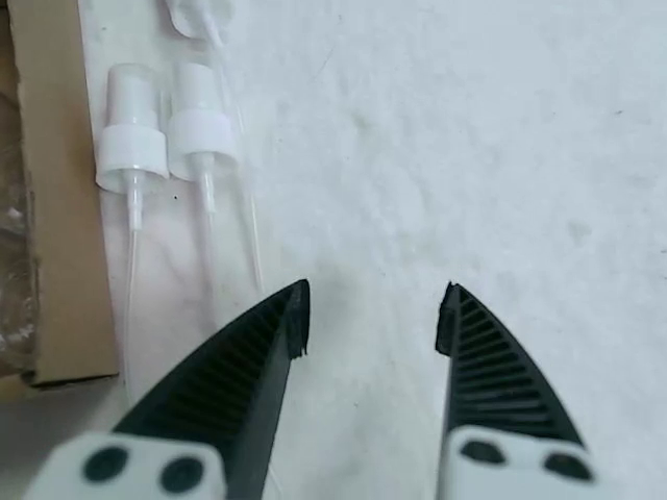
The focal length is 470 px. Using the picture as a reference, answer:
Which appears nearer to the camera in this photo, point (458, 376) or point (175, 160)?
point (458, 376)

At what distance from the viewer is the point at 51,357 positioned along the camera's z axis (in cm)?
12.4

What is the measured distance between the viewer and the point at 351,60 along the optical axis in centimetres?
19.6

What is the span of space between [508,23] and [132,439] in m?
0.210

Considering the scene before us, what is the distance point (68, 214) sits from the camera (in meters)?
0.146

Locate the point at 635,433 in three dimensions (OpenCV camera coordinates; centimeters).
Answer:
(10.3, 6.5, 16.6)

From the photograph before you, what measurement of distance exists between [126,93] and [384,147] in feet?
0.317

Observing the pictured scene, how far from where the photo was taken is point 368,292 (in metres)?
0.177

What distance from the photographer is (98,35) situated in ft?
0.632

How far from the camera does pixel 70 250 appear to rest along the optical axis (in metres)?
0.144

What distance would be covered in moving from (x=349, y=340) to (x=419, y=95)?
0.339ft

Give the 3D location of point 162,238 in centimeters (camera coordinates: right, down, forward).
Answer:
(-6.9, -0.5, 17.9)

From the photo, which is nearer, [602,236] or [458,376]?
[458,376]

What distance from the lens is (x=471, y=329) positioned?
0.115m

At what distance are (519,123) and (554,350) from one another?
0.091m

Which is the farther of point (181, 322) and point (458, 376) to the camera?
point (181, 322)

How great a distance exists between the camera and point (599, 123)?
0.193 m

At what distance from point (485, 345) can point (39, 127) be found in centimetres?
13.6

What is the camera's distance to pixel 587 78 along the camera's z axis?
0.199 m

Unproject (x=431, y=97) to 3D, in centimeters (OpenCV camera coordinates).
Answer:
(3.7, -6.3, 19.4)

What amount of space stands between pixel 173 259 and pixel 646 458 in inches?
7.26
